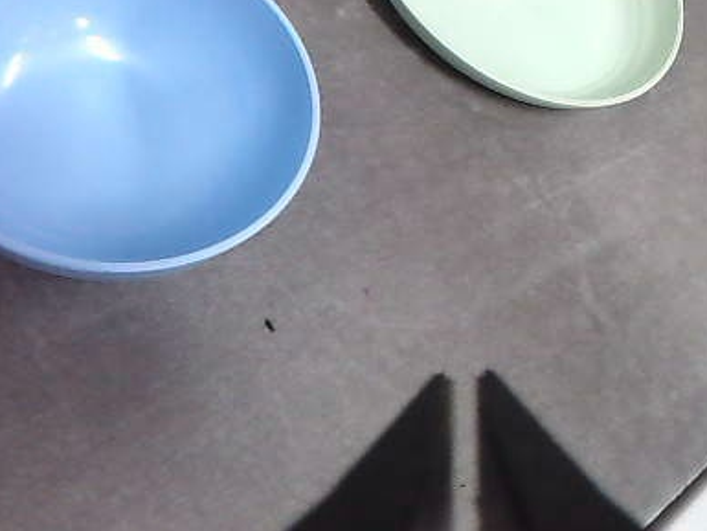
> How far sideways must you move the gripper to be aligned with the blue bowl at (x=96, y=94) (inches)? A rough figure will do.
6 inches left.
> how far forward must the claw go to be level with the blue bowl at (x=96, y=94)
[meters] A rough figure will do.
0.21 meters.
